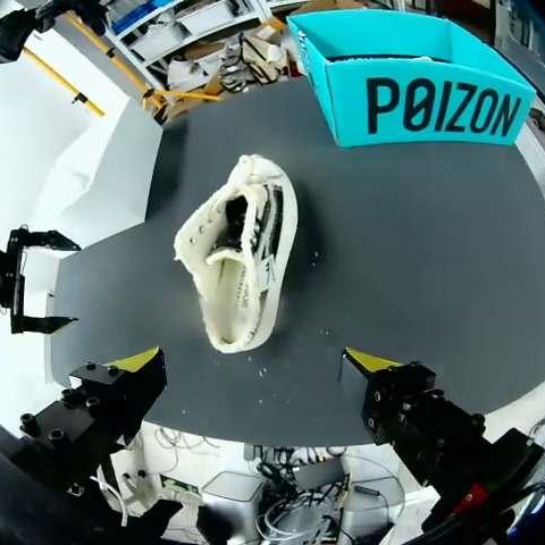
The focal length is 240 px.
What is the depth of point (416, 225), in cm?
25.7
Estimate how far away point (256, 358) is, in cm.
28.7
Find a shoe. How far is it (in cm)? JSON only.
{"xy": [240, 256], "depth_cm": 24.3}
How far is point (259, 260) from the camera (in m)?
0.243
